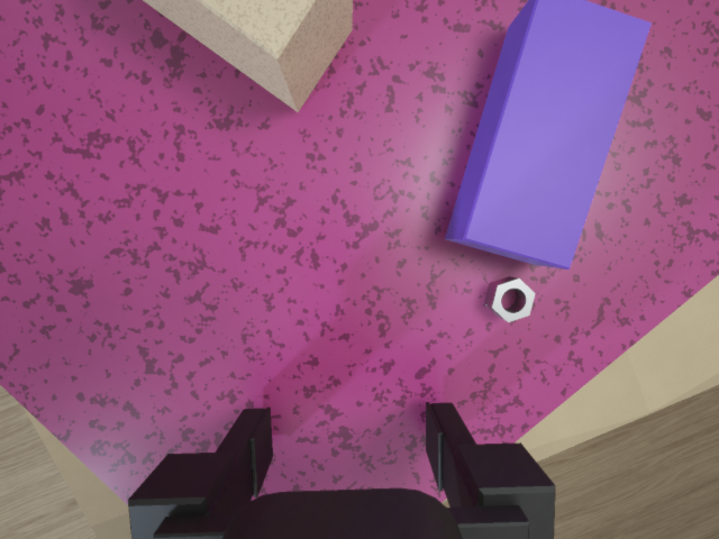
Input: From the viewpoint of this shot, is the block at column 547, row 130 under 20 centimetres away? Return a boolean.
Output: True
Input: distance camera the nut at column 519, row 302
A rough figure will do.
Output: 14 centimetres
Input: Estimate depth: the surface at column 189, row 204. A rough figure will do.
Output: 13 centimetres
Input: Please verify whether the lens is less than 11 centimetres from the surface at column 504, row 438. Return a boolean.
Output: False
Input: Which has the larger distance to the camera, the surface at column 561, row 265 or the surface at column 610, row 414?
Output: The surface at column 610, row 414
